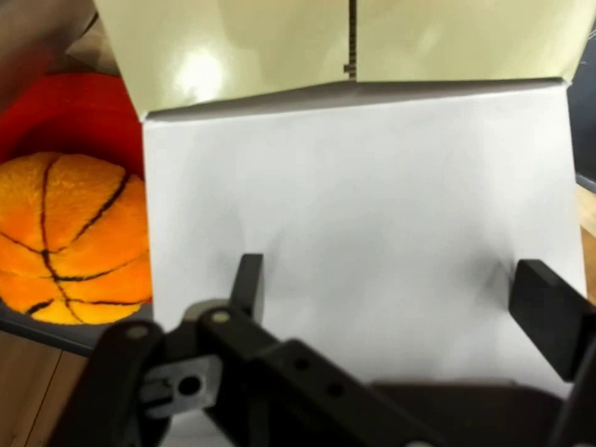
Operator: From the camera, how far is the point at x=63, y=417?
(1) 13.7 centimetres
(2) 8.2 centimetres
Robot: (2)
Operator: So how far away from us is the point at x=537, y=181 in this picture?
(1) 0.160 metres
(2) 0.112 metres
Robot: (1)
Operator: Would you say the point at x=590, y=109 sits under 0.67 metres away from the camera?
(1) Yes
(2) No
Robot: (1)
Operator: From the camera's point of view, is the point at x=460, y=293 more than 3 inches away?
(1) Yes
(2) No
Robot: (1)
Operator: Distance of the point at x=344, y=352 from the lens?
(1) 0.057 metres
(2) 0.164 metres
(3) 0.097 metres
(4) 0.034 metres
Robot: (2)
